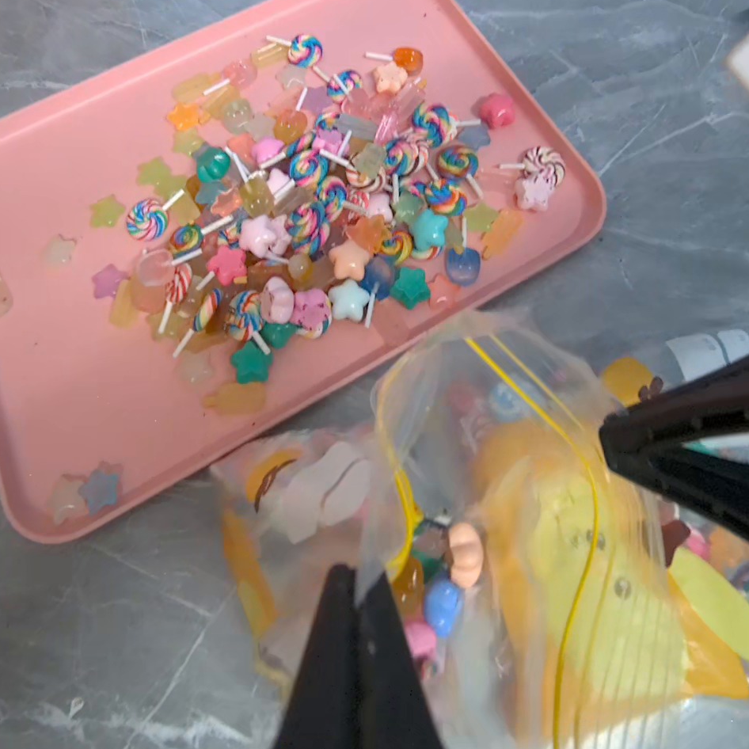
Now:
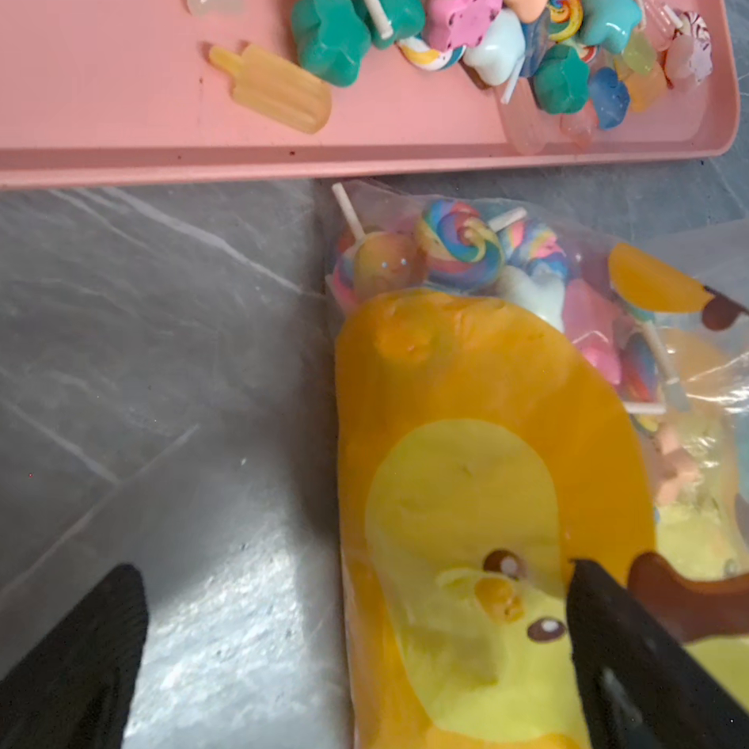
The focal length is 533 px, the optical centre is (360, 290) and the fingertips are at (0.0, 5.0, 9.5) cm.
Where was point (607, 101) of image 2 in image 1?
[457, 271]
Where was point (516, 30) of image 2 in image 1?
[355, 288]
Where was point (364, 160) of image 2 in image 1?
[290, 407]
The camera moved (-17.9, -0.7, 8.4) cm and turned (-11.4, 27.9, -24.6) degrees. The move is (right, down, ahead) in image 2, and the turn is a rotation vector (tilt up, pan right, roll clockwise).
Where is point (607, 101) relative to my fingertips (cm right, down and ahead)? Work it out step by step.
Same point in image 1: (457, 271)
Lens distortion: small
Corrected for the turn = (457, 271) rotated by (11.4, -27.9, 24.6) degrees = (221, 149)
Shift in x = 221 - 607 = -386 px
Pixels from centre = 221 - 360 = -139 px
Depth = (focal length * move right - pixels from centre * move ahead) / shift = (533 * (-17.9) - (-139) * 8.4) / (-386) = (-9540.7 - (-1167.6)) / (-386) = -8373.1 / (-386) = 21.7 cm
Right of the camera ~ 10.1 cm
Down from the camera ~ -7.2 cm
Offset = (right, down, depth) - fingertips = (10.1, -7.2, 21.7) - (0.0, 5.0, 9.5) = (10.1, -12.2, 12.2) cm
Between the fingers? no
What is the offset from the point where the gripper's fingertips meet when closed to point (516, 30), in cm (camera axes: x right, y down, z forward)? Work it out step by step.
Same point in image 1: (355, 288)
Lens distortion: small
Corrected for the turn = (355, 288) rotated by (11.4, -27.9, 24.6) degrees = (103, 110)
Shift in x = 103 - 516 = -413 px
Pixels from centre = 103 - 360 = -257 px
Depth = (focal length * move right - pixels from centre * move ahead) / shift = (533 * (-17.9) - (-257) * 8.4) / (-413) = (-9540.7 - (-2158.8)) / (-413) = -7381.9 / (-413) = 17.9 cm
Right of the camera ~ 5.3 cm
Down from the camera ~ -8.2 cm
Offset = (right, down, depth) - fingertips = (5.3, -8.2, 17.9) - (0.0, 5.0, 9.5) = (5.3, -13.2, 8.4) cm
Between the fingers? no
